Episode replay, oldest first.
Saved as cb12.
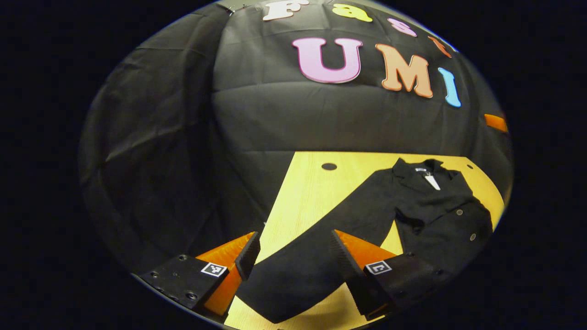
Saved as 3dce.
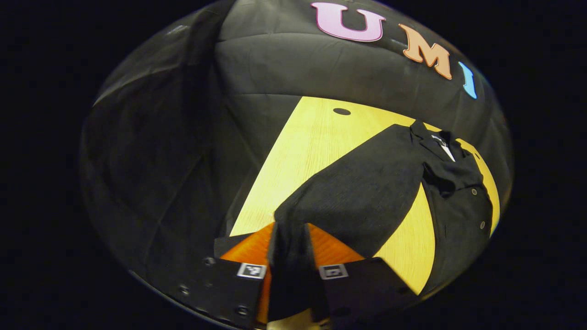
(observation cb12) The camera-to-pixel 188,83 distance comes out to 347 mm.
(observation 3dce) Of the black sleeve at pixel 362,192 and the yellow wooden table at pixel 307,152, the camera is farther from the yellow wooden table.
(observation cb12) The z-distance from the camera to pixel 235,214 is 720 mm.
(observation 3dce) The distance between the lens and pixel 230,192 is 663 mm.
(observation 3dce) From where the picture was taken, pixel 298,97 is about 537 mm away.
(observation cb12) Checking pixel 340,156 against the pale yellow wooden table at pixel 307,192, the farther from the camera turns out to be pixel 340,156.
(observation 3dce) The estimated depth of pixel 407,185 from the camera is 174 mm.
